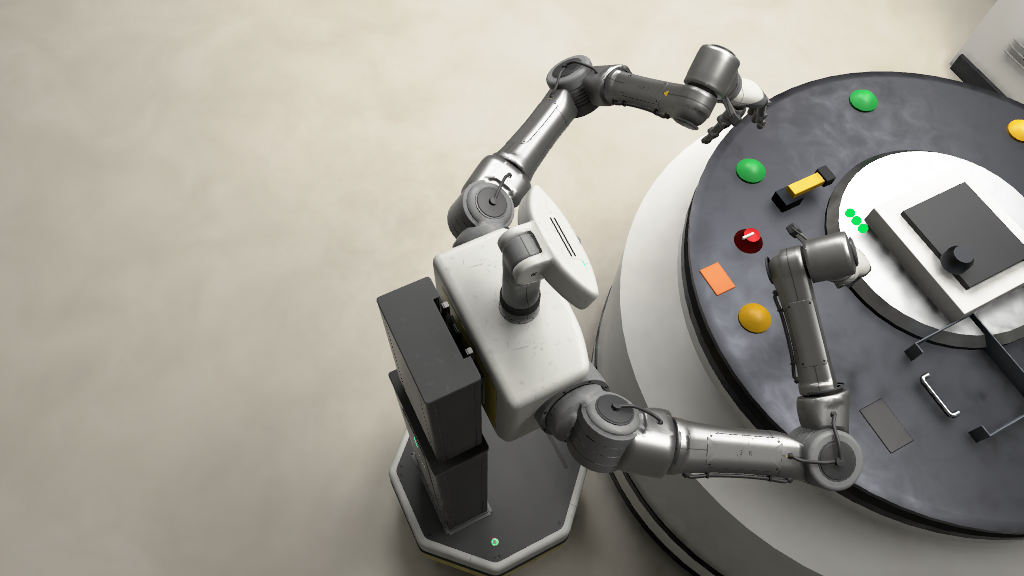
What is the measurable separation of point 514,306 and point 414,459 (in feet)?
3.45

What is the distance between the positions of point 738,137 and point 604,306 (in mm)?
742

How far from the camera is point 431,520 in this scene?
202.0cm

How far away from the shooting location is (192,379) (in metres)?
2.46

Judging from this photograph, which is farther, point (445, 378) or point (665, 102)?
point (665, 102)

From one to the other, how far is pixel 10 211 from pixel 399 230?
1430mm

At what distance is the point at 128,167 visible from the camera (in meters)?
2.83

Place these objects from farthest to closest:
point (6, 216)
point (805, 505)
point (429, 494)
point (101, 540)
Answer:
point (6, 216) > point (101, 540) > point (429, 494) > point (805, 505)

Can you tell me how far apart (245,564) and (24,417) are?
89.2 centimetres

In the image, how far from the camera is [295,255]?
8.787ft

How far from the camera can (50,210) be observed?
273.8cm

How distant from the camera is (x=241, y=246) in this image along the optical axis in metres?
2.69

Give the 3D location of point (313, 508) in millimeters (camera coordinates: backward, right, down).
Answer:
(-2276, -608, 675)

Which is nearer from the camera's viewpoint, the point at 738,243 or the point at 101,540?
the point at 738,243

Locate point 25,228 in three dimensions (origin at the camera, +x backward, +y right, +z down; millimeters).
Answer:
(-2701, -1767, -216)

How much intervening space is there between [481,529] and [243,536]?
76.2 centimetres

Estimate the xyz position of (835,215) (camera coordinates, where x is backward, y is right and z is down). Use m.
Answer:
(-1.696, 0.738, -0.165)

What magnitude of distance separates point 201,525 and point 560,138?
186.9 cm

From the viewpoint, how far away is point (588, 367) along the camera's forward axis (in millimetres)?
1201

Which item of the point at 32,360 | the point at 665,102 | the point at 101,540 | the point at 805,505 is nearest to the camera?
the point at 665,102

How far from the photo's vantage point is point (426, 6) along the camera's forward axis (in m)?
3.27

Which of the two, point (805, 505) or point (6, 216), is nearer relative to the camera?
point (805, 505)

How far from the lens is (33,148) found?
2.86 metres
